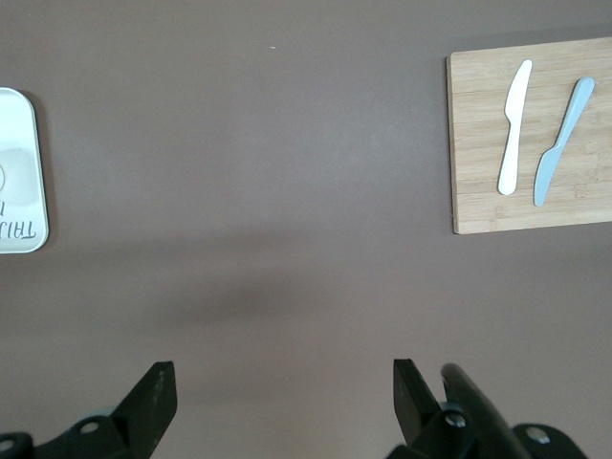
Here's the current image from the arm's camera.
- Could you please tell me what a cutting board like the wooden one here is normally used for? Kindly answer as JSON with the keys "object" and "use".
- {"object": "cutting board", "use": "chopping and slicing food on"}
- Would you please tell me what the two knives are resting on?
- A wooden board
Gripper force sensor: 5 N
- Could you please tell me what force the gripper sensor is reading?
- 5 N
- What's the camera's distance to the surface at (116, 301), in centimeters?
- 52.7 centimeters
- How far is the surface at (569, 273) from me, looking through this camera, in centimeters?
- 52.2 centimeters
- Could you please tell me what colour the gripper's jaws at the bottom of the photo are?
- Black
